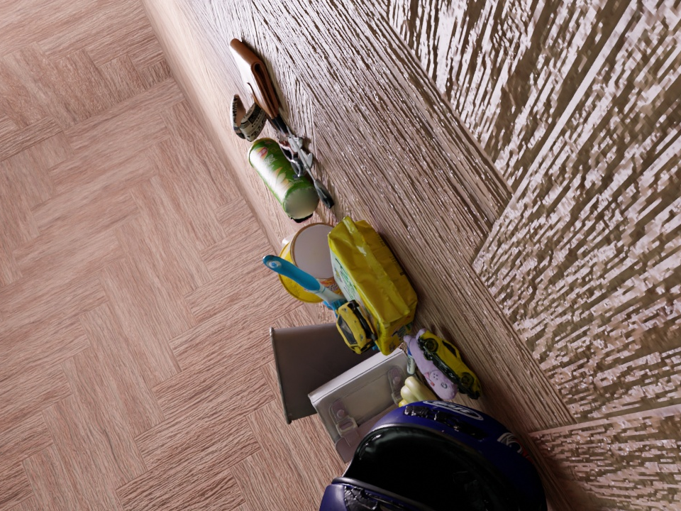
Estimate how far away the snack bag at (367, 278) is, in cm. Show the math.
Edge pixels: (335, 225), (406, 334)
Real size ≈ 19.0 cm
Size in pixels = √((406 − 335)² + (334 − 225)²) = 130 px
Focal length ≈ 650 px
Depth = focal length × real size / size in pixels = 650 × 19.0 / 130 = 95.0 cm
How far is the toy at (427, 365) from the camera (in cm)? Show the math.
Edge pixels: (412, 335), (449, 400)
Real size ≈ 10.4 cm
Size in pixels = √((449 − 412)² + (400 − 335)²) = 75 px
Depth = focal length × real size / size in pixels = 650 × 10.4 / 75 = 90.1 cm
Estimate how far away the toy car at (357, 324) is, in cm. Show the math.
Edge pixels: (343, 304), (366, 350)
Real size ≈ 7.6 cm
Size in pixels = √((366 − 343)² + (350 − 304)²) = 51 px
Depth = focal length × real size / size in pixels = 650 × 7.6 / 51 = 96.9 cm
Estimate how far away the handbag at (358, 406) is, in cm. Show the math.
Edge pixels: (316, 412), (407, 358)
Real size ≈ 19.8 cm
Size in pixels = √((407 − 316)² + (412 − 358)²) = 106 px
Depth = focal length × real size / size in pixels = 650 × 19.8 / 106 = 121.4 cm
